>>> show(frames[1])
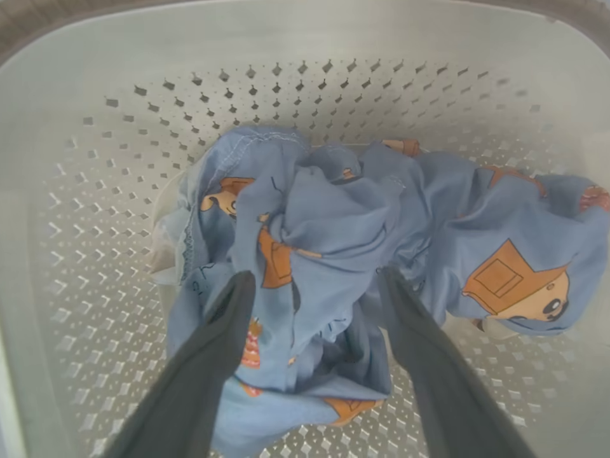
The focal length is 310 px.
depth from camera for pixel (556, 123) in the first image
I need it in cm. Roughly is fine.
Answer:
15
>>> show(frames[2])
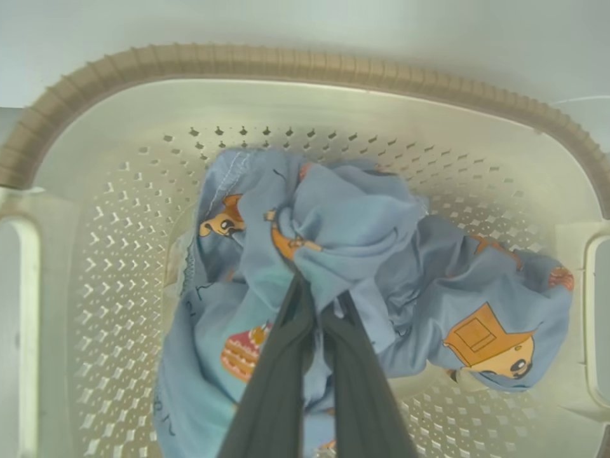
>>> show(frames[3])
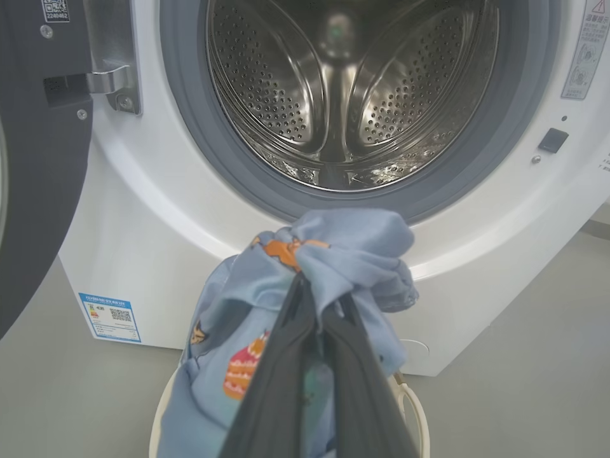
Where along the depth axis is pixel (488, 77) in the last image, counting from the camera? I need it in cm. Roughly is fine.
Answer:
28
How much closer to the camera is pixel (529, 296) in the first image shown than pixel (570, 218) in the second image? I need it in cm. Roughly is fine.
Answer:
3
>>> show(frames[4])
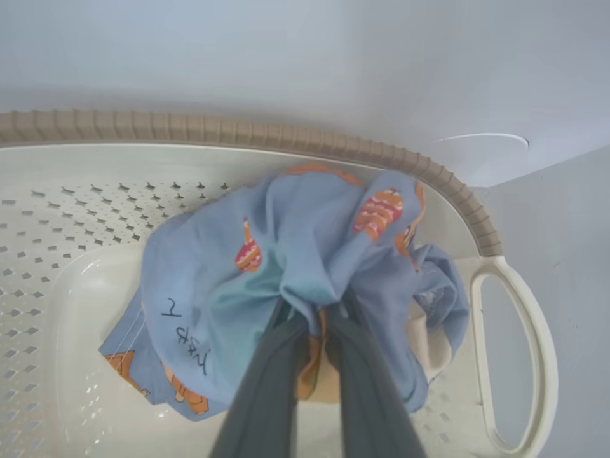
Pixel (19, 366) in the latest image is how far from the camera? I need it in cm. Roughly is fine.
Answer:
20
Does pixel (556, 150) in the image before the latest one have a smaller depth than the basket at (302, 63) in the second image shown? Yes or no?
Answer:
No
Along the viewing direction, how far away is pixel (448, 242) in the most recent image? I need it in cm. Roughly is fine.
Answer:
17
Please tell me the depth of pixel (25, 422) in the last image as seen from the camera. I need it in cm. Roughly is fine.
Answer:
20
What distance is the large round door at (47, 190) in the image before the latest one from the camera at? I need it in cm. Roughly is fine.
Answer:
22
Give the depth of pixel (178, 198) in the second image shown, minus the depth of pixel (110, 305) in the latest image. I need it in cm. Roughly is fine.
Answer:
-5
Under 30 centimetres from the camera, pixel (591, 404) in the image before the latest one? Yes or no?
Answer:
No
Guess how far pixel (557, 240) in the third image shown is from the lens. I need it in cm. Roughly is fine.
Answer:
35
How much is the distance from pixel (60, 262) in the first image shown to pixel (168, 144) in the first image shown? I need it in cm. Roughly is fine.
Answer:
7
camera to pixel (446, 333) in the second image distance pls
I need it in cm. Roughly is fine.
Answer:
17
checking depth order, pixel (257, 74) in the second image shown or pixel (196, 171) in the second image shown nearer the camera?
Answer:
pixel (257, 74) in the second image shown
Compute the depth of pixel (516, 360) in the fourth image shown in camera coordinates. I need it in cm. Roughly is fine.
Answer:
34
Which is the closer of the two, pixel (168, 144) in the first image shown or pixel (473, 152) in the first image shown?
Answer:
pixel (168, 144) in the first image shown
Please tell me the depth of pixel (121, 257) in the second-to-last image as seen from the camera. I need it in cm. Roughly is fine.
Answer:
38
